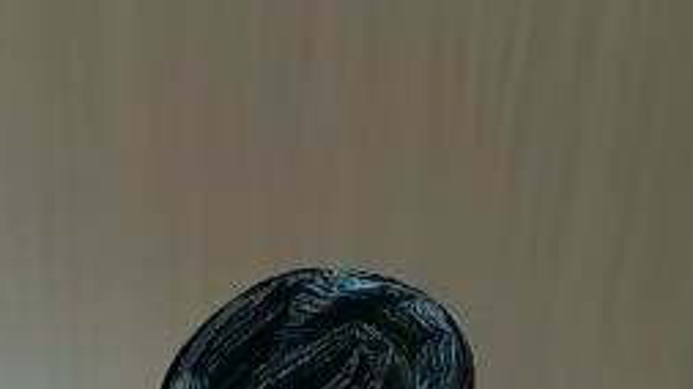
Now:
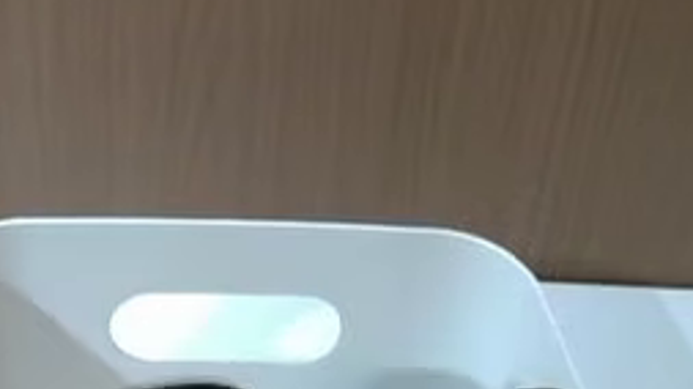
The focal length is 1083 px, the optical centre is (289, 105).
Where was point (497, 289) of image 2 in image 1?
out of view
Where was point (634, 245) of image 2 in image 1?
out of view
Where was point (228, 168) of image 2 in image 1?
out of view
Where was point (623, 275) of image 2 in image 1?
out of view
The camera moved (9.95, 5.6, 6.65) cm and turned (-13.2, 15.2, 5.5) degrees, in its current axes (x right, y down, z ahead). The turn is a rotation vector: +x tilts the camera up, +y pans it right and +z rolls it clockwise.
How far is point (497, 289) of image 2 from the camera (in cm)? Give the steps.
Match in image 1: out of view, so can't triangulate
Depth: about 36.4 cm
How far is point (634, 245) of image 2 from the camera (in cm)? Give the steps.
Match in image 1: out of view, so can't triangulate
Depth: about 52.4 cm
